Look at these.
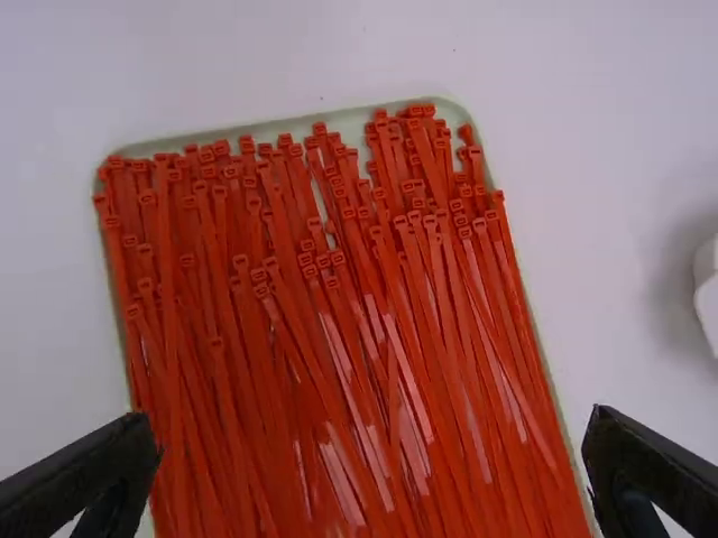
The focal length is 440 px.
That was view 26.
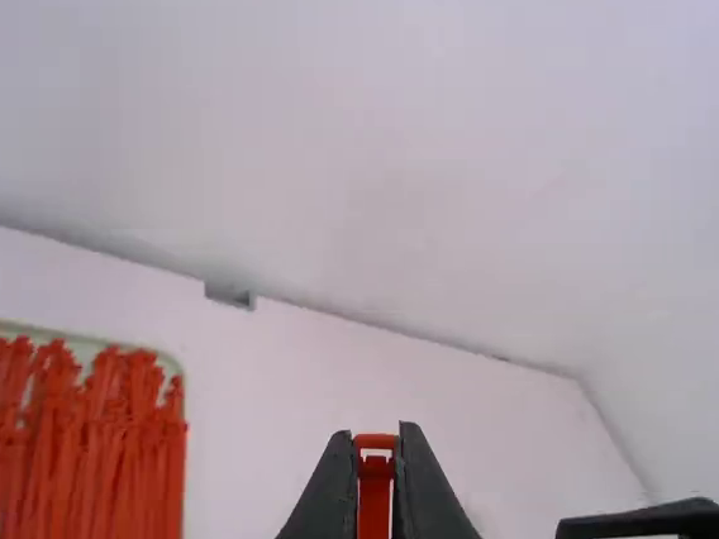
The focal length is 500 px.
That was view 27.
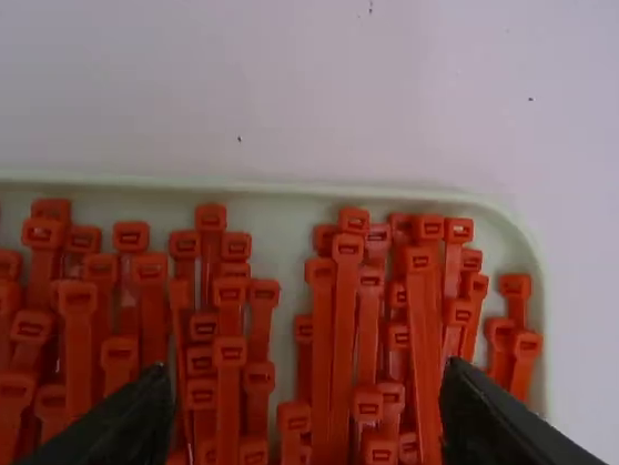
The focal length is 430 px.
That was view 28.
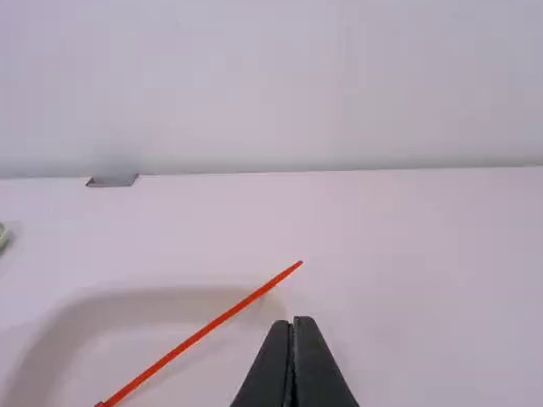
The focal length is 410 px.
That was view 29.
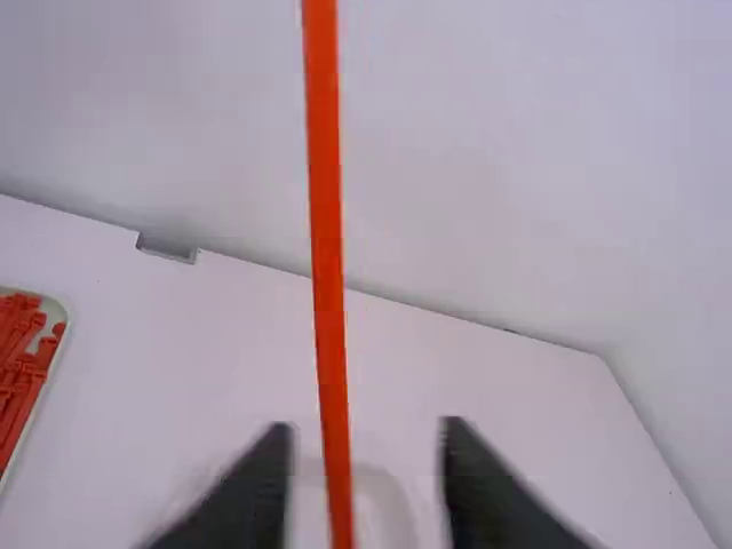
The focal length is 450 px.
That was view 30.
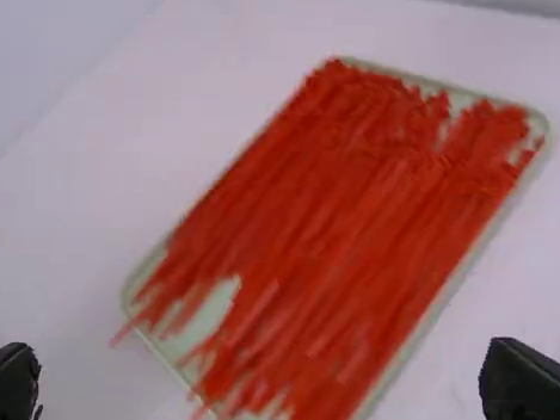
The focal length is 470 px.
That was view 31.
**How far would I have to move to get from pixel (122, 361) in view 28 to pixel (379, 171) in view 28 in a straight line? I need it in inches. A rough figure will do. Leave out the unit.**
4

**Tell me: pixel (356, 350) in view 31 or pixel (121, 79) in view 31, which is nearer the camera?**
pixel (356, 350) in view 31

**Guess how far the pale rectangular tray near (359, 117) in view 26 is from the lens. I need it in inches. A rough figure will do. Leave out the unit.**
12

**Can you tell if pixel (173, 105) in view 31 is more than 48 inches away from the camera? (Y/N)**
N

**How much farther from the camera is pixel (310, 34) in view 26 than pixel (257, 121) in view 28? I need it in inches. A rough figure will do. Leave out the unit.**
7

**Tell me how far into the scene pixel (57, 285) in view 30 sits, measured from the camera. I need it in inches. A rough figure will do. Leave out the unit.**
17

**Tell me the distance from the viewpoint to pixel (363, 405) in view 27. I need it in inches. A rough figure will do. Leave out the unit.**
24

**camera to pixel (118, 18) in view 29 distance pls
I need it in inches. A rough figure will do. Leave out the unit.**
20

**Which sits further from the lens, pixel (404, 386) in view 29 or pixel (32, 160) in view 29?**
pixel (32, 160) in view 29

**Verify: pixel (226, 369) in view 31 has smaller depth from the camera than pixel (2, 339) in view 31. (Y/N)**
Y

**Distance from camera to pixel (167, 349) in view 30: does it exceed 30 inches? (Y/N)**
N

